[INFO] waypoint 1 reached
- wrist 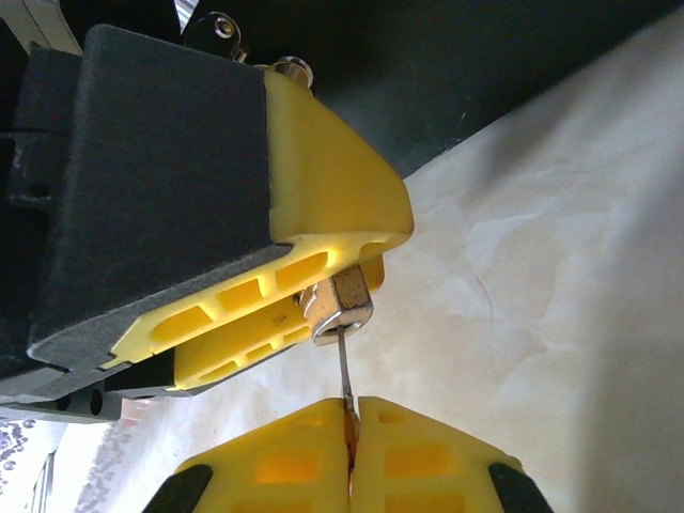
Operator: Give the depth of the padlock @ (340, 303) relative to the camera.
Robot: Roughly 8.5 centimetres from the viewpoint.
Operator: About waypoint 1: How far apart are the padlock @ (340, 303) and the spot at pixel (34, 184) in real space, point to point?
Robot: approx 5.6 centimetres
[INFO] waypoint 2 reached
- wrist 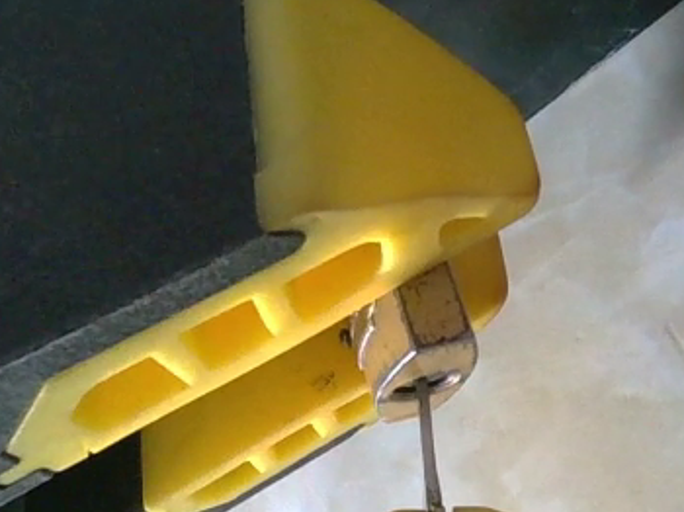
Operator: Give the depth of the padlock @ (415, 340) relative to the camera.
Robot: 8.5 centimetres, roughly.
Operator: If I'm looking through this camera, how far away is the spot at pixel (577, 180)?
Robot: The depth is 13.6 centimetres.
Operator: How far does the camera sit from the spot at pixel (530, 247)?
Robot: The spot at pixel (530, 247) sits about 14.1 centimetres away.
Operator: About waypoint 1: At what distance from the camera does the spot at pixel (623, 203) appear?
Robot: Its depth is about 8.9 centimetres.
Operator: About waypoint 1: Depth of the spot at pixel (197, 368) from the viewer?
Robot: 10.5 centimetres or so.
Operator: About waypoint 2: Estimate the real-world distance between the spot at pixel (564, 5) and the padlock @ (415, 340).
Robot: Around 7.6 centimetres.
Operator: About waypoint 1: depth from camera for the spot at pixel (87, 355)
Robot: Approximately 6.2 centimetres.
